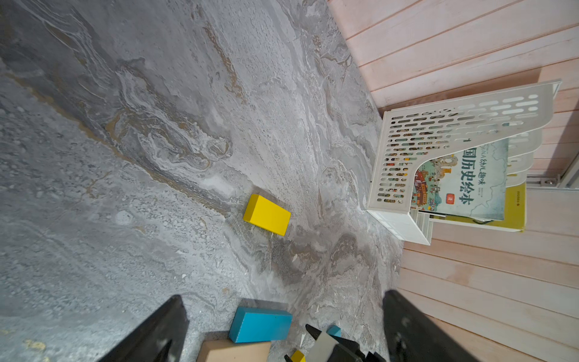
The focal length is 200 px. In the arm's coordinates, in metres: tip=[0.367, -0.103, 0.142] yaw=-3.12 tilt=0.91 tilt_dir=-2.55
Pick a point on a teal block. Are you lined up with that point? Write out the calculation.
Teal block: at (258, 325)
Where the gripper would land if it went straight down: (180, 243)
Error right in the image: about 0.079 m
Error up in the image: about -0.105 m
Image right, in the arm's axes = (cos(yaw), sin(yaw)) = (cos(-3.12), sin(-3.12)) = (-1.000, -0.022)
Image up, in the arm's axes = (-sin(yaw), cos(yaw)) = (0.022, -1.000)
Move = error right * image right + error up * image up = 0.079 * (-1.000, -0.022) + (-0.105) * (0.022, -1.000) = (-0.081, 0.103) m
Target = tip + move = (0.367, -0.103) + (-0.081, 0.103) = (0.286, 0.000) m
Distance to move = sqrt((-0.081)^2 + 0.103^2) = 0.131 m
Lined up (within 0.02 m)? 0.131 >= 0.02, so no
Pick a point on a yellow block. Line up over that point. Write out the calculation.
Yellow block: at (266, 215)
Where the gripper would land if it went straight down: (180, 243)
Error right in the image: about 0.087 m
Error up in the image: about 0.014 m
Image right, in the arm's axes = (cos(yaw), sin(yaw)) = (cos(-3.12), sin(-3.12)) = (-1.000, -0.022)
Image up, in the arm's axes = (-sin(yaw), cos(yaw)) = (0.022, -1.000)
Move = error right * image right + error up * image up = 0.087 * (-1.000, -0.022) + 0.014 * (0.022, -1.000) = (-0.087, -0.016) m
Target = tip + move = (0.367, -0.103) + (-0.087, -0.016) = (0.280, -0.119) m
Distance to move = sqrt((-0.087)^2 + (-0.016)^2) = 0.088 m
Lined up before the move (within 0.02 m)? 0.088 >= 0.02, so no
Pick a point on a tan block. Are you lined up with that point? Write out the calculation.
Tan block: at (218, 351)
Where the gripper would land if it went straight down: (180, 243)
Error right in the image: about 0.030 m
Error up in the image: about -0.107 m
Image right, in the arm's axes = (cos(yaw), sin(yaw)) = (cos(-3.12), sin(-3.12)) = (-1.000, -0.022)
Image up, in the arm's axes = (-sin(yaw), cos(yaw)) = (0.022, -1.000)
Move = error right * image right + error up * image up = 0.030 * (-1.000, -0.022) + (-0.107) * (0.022, -1.000) = (-0.032, 0.106) m
Target = tip + move = (0.367, -0.103) + (-0.032, 0.106) = (0.335, 0.003) m
Distance to move = sqrt((-0.032)^2 + 0.106^2) = 0.111 m
Lined up (within 0.02 m)? 0.111 >= 0.02, so no
